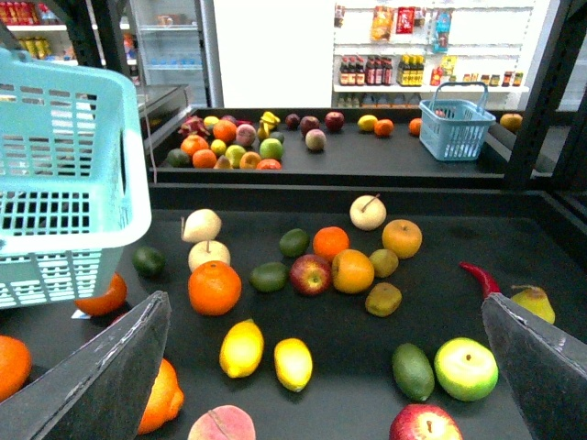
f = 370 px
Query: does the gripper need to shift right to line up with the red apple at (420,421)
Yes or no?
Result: yes
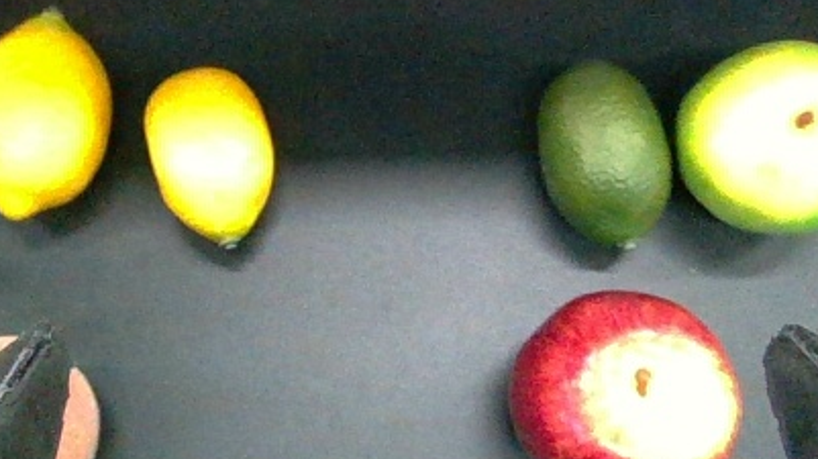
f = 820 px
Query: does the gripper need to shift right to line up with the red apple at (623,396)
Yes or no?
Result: yes
